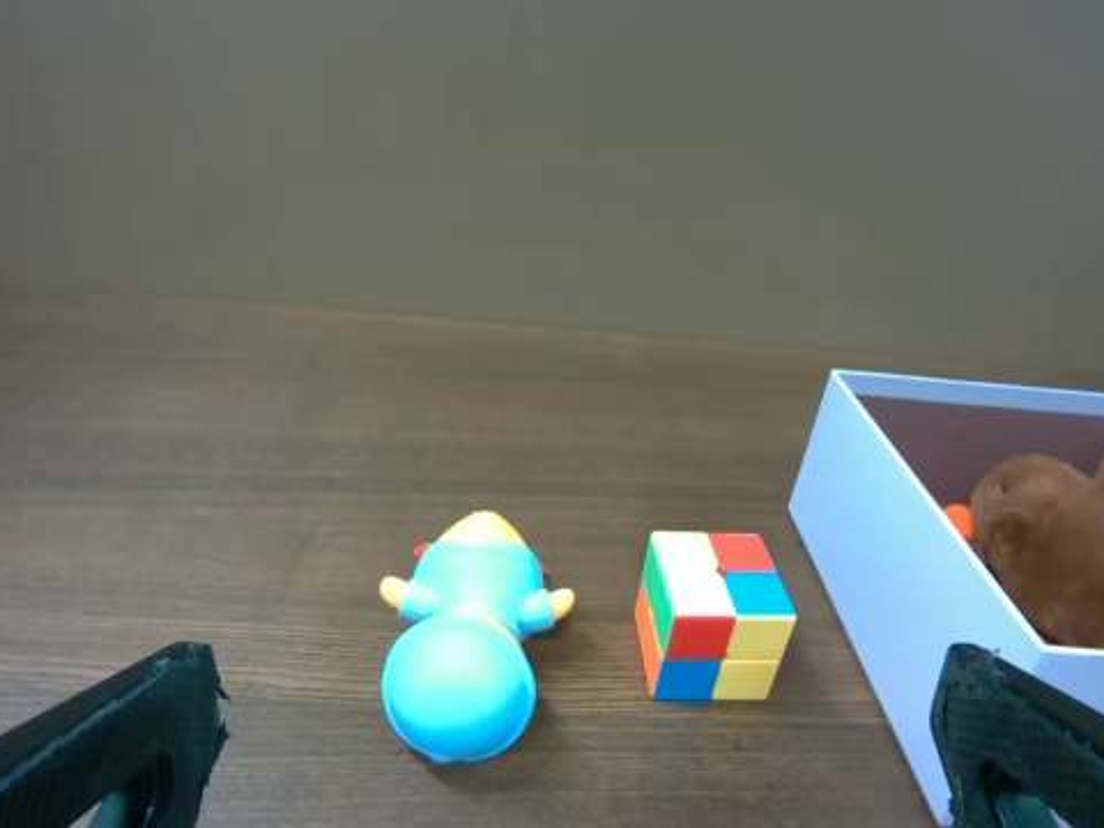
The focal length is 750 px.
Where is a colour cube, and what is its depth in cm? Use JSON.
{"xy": [714, 608], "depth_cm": 28.2}
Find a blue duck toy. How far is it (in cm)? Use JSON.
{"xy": [458, 688], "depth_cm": 24.7}
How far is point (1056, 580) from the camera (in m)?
0.335
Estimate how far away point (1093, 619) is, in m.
0.325
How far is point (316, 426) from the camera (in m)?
0.453
